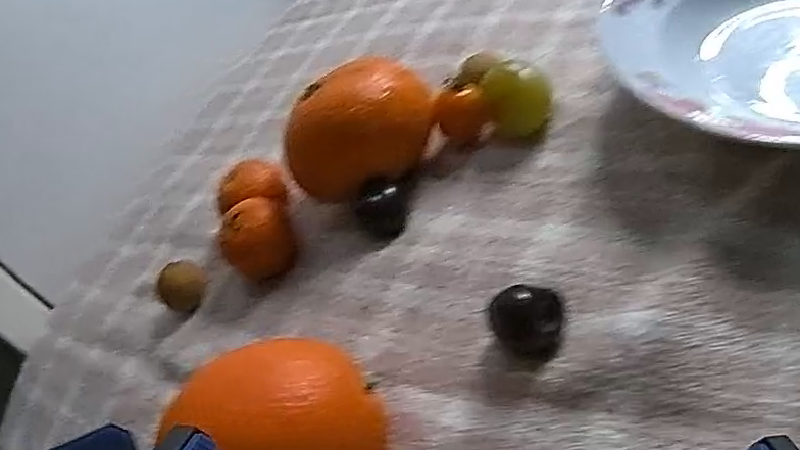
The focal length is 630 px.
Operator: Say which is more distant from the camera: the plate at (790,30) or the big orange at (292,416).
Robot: The plate.
